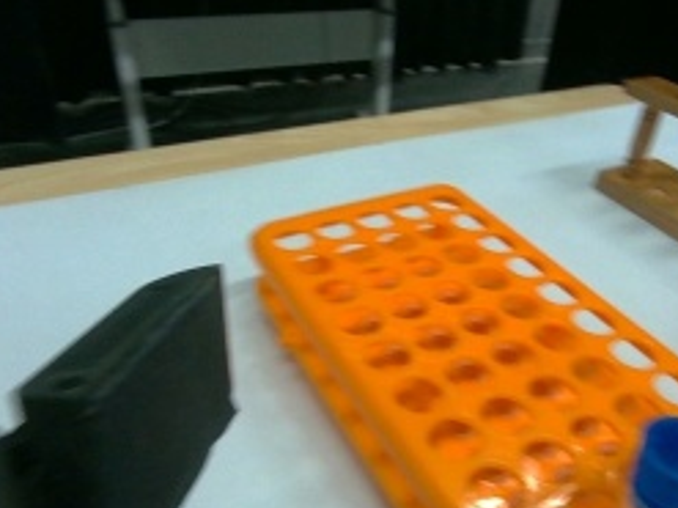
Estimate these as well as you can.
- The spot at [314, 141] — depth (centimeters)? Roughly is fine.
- 55 centimeters
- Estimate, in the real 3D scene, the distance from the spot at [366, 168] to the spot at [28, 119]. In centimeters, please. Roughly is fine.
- 150 centimeters
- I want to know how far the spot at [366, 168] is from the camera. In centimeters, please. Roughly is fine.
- 46 centimeters
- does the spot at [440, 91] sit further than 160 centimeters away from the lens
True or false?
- true
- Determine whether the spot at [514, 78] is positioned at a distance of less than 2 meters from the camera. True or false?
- false
